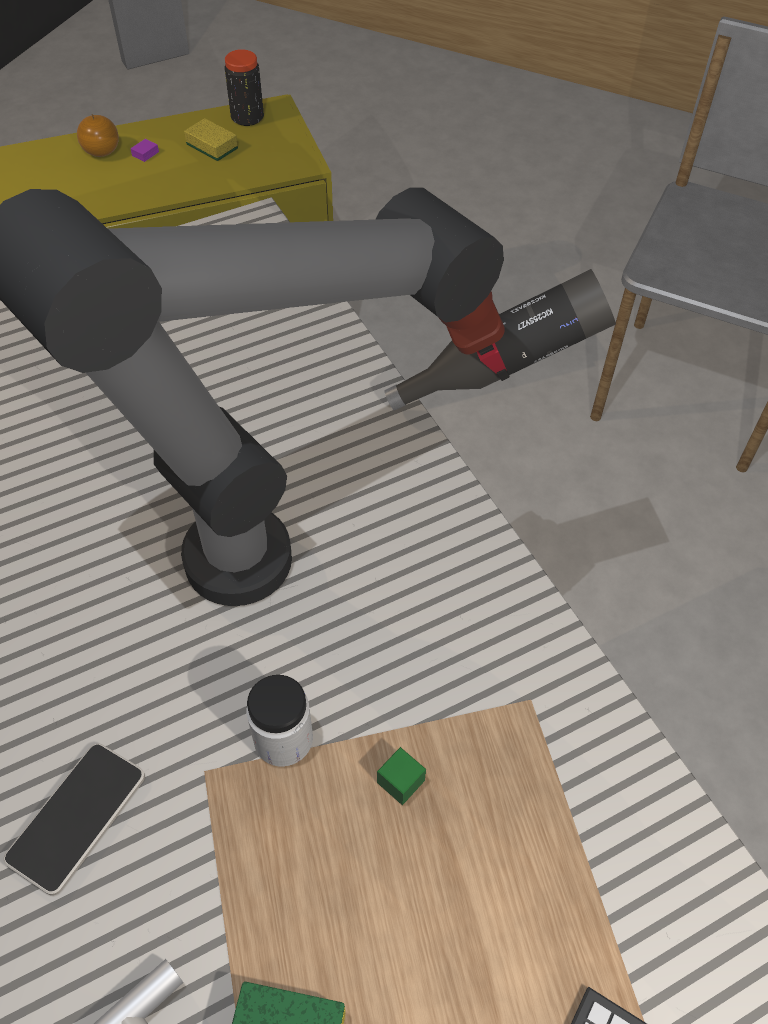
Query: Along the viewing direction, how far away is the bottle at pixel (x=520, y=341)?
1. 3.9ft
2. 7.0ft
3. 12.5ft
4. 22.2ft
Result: 1
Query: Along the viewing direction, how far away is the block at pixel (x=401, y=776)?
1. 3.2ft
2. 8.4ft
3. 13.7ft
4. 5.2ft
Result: 1
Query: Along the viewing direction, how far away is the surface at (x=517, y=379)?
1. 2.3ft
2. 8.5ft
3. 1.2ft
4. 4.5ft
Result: 2
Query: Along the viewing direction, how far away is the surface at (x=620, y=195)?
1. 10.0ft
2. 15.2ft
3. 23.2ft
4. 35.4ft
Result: 1
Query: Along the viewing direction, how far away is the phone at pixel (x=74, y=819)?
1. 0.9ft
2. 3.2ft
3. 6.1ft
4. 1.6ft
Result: 2
